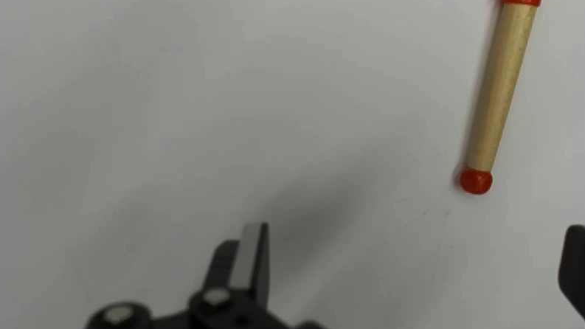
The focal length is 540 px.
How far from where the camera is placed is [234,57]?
0.740 ft

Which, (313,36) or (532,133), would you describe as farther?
(532,133)

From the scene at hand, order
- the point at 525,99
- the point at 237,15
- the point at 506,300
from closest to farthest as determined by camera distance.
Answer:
1. the point at 237,15
2. the point at 525,99
3. the point at 506,300

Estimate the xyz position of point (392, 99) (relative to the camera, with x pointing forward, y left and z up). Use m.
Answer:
(0.241, -0.045, 0.029)

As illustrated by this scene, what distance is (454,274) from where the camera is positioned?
0.885 ft

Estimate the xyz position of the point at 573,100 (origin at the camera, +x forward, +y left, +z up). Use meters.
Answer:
(0.253, -0.133, 0.030)

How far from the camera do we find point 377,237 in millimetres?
258

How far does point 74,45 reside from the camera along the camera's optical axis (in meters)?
0.21

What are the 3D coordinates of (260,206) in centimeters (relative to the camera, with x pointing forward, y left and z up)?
(24.4, 1.4, -1.9)

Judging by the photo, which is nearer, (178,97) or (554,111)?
(178,97)

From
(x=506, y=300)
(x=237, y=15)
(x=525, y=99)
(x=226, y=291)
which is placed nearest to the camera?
(x=226, y=291)

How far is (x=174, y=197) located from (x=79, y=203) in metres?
0.04

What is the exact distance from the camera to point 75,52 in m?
0.22

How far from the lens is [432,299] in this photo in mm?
272

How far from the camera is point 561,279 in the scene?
161mm

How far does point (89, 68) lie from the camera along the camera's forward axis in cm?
21.8

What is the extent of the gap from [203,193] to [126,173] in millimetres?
33

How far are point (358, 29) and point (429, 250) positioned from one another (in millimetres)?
113

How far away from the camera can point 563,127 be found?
256 millimetres

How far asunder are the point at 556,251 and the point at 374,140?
118 mm

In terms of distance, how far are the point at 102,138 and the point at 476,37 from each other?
16.6 centimetres

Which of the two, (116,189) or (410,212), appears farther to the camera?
(410,212)

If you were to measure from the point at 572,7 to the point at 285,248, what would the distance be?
0.17 meters
